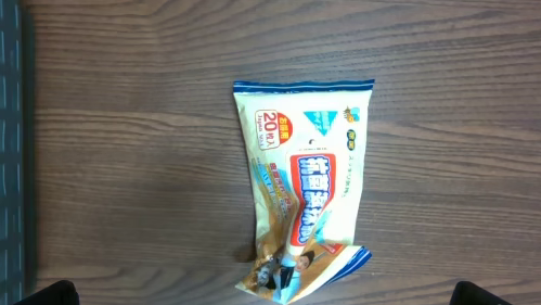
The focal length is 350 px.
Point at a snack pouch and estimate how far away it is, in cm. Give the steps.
Position in the image: (303, 117)
Edge pixels: (303, 83), (305, 296)
Size in the image = √((305 - 303)² + (296 - 83)²) = 213 px
Physical size ≈ 20.0 cm
Distance from the camera = focal length · physical size / size in the image = 350 · 20.0 / 213 = 32.9 cm
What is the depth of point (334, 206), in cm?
33.3
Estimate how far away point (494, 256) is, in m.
0.375
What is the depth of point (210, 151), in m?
0.362
